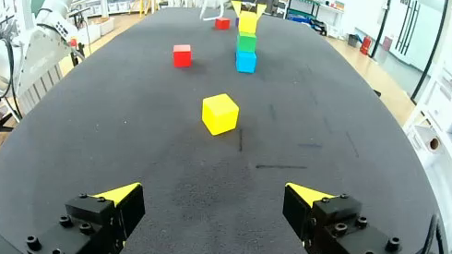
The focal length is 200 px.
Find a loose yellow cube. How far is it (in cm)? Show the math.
Location: (220, 114)
Edge pixels: (215, 95), (226, 132)
Span in pixels = √((226 - 215)² + (132 - 95)²) = 39 px
True span ≈ 4.3 cm
Distance = focal length · true span / span in pixels = 200 · 4.3 / 39 = 22.1 cm
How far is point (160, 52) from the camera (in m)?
0.372
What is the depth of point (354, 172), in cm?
18.3
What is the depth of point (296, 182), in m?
0.175
